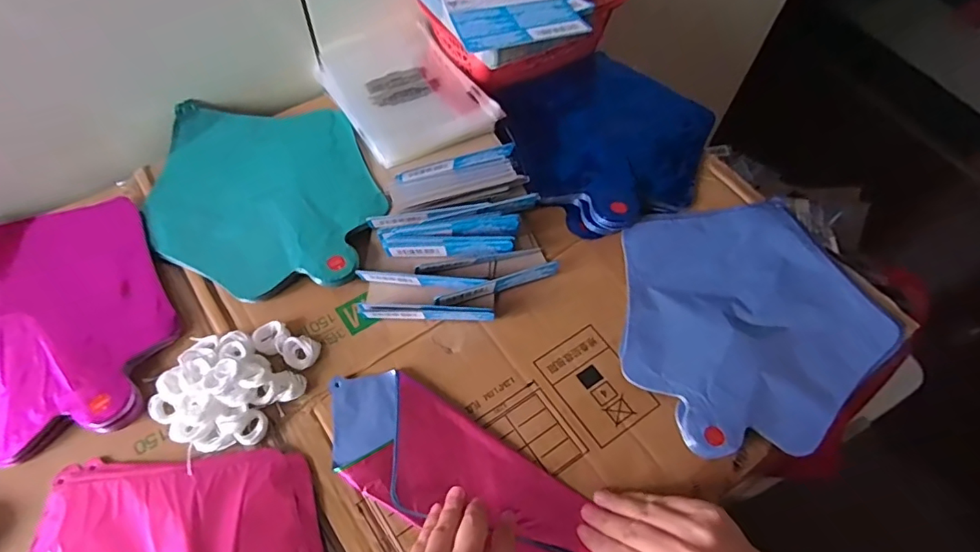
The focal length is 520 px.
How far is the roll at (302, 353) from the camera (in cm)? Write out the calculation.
Endpoints: (277, 347), (321, 347)
Real span ≈ 3.7 cm
Apparent span = 321 - 277 = 44 px
Depth = focal length * real span / apparent span = 520 * 3.7 / 44 = 43.7 cm
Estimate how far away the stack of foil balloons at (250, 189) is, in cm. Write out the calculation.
Endpoints: (143, 207), (389, 206)
Real span ≈ 23.7 cm
Apparent span = sqrt((389 - 143)^2 + (207 - 206)^2) = 246 px
Depth = focal length * real span / apparent span = 520 * 23.7 / 246 = 50.1 cm
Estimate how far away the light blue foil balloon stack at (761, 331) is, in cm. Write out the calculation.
Endpoints: (622, 336), (906, 336)
Real span ≈ 24.8 cm
Apparent span = 906 - 622 = 284 px
Depth = focal length * real span / apparent span = 520 * 24.8 / 284 = 45.4 cm
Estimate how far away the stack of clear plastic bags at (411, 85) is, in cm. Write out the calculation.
Endpoints: (366, 32), (448, 146)
Real span ≈ 15.0 cm
Apparent span = sqrt((448 - 366)^2 + (146 - 32)^2) = 140 px
Depth = focal length * real span / apparent span = 520 * 15.0 / 140 = 55.7 cm
